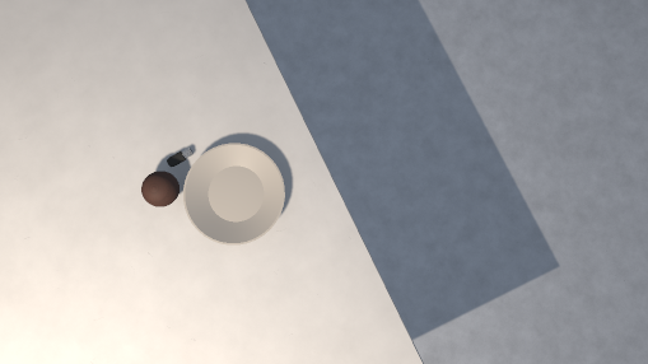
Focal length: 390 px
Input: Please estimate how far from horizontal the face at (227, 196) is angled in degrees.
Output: 0
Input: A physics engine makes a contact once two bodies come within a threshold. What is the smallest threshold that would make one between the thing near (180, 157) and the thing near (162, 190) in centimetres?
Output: 1.4
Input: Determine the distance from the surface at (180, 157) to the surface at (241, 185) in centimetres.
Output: 10.9
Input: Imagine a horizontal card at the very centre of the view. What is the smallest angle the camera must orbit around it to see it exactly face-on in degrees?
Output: 4
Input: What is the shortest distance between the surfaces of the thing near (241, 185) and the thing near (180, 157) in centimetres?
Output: 2.1
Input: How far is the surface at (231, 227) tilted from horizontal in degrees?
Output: 27
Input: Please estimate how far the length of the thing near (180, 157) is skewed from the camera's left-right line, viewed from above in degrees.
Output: 30
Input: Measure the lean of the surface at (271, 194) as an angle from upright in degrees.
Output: 60
